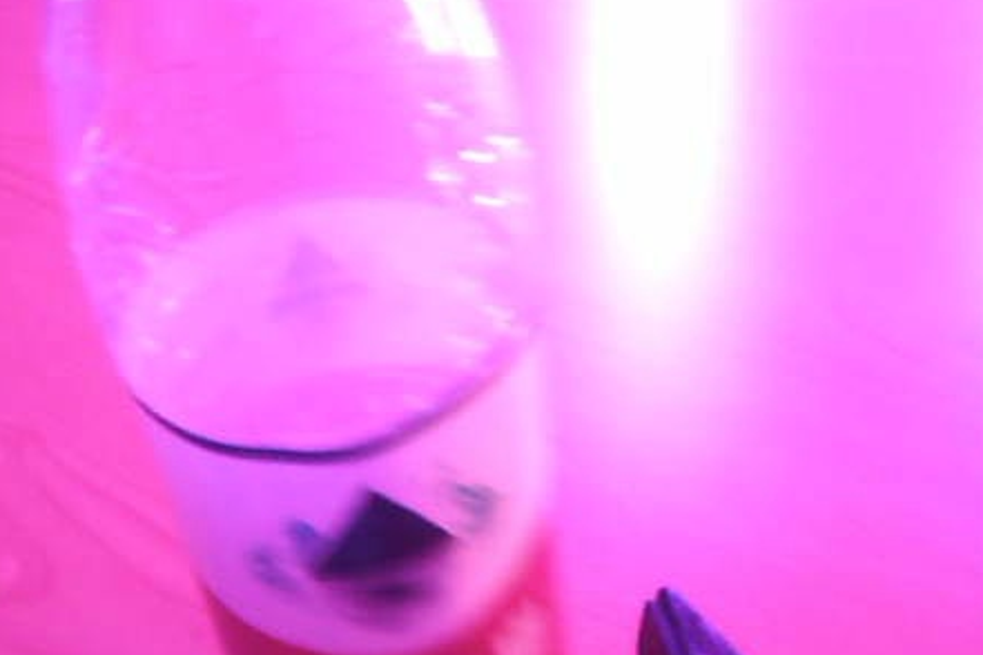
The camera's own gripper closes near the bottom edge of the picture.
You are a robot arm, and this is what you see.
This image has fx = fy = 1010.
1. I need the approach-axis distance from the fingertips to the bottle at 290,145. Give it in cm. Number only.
4.8
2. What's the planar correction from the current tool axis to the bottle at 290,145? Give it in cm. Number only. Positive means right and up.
[-0.3, 2.6]
